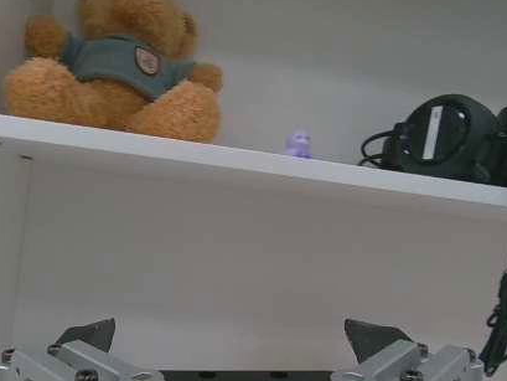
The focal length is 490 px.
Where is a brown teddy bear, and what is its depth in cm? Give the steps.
Position in the image: (120, 77)
Endpoints: (26, 42), (220, 70)
Apparent size = √((220 - 26)² + (70 - 42)²) = 196 px
Actual size ≈ 21.7 cm
Distance from the camera = focal length · actual size / apparent size = 490 · 21.7 / 196 = 54.2 cm
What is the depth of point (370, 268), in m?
0.704
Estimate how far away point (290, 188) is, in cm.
55.0
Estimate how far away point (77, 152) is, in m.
0.446
